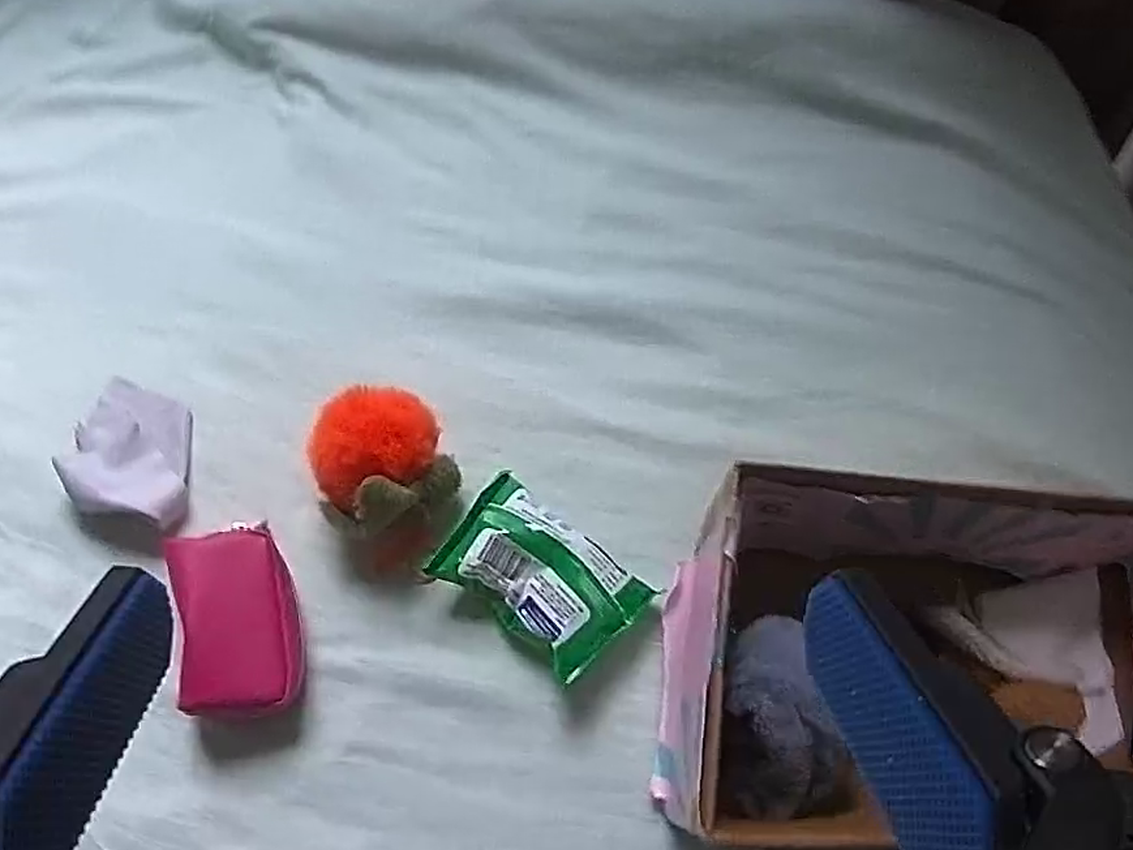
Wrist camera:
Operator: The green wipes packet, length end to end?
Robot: About 10.1 cm
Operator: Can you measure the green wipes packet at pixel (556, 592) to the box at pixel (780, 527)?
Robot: About 12.0 cm
